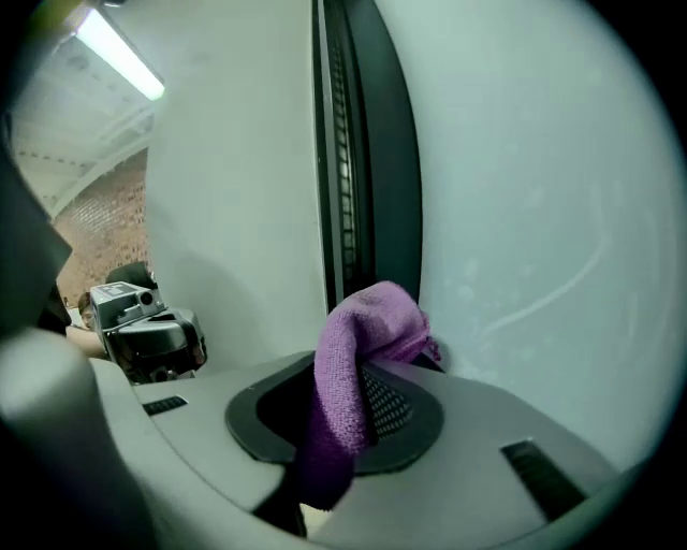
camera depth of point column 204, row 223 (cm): 20.8
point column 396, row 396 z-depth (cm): 5.8
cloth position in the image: column 360, row 353
